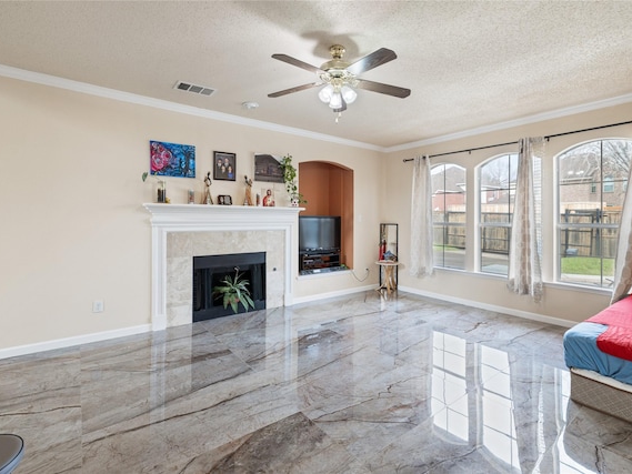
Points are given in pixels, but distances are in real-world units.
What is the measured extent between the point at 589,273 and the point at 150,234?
211 inches

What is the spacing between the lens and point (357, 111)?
14.4 feet

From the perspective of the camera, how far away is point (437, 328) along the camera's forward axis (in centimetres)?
419

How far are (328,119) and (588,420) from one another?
13.7ft

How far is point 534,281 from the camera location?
14.3ft

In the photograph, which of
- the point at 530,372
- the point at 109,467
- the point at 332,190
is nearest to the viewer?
the point at 109,467

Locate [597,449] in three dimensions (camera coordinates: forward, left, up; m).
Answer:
(1.96, -1.66, -1.25)

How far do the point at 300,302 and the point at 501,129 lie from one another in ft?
12.9

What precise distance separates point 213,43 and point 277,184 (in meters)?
2.58

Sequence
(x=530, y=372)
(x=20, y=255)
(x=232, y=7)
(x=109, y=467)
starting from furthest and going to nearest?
(x=20, y=255), (x=530, y=372), (x=232, y=7), (x=109, y=467)

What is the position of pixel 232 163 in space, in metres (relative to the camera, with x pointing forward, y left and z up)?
(4.78, 1.14, 1.01)

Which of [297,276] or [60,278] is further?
[297,276]

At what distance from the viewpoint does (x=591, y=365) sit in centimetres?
236

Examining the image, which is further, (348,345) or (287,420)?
(348,345)

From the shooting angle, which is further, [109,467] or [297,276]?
[297,276]

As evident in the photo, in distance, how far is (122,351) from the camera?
11.7 ft

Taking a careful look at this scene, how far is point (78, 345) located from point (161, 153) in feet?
7.55

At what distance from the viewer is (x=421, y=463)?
1.89 m

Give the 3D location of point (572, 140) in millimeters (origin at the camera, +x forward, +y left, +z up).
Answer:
(4087, -3151, 1185)

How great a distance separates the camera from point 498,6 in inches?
86.9

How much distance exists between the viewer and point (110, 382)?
2919 mm

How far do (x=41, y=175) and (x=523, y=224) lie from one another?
219 inches

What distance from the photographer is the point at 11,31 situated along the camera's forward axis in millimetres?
2706
